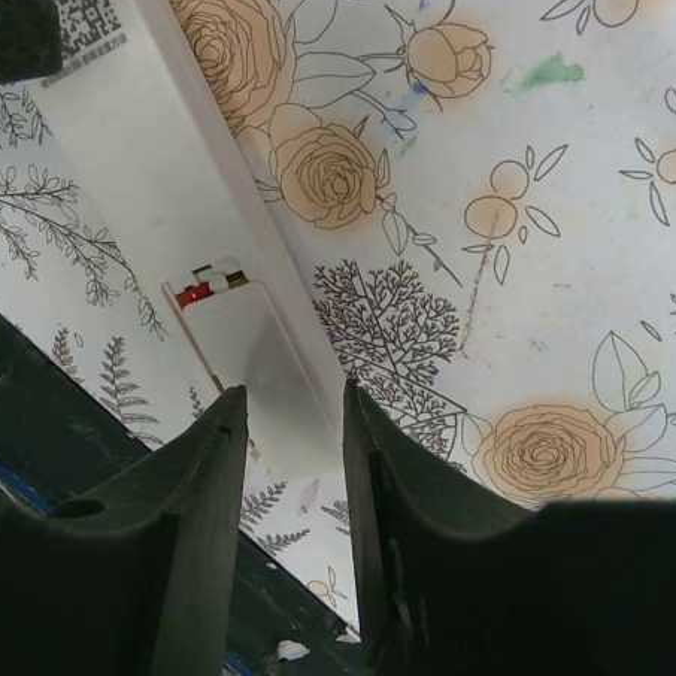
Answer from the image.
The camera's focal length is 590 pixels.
| the red battery at (203,287) lateral side | Left. |
| end effector to the red battery at (203,287) axial | 2.2 cm. |
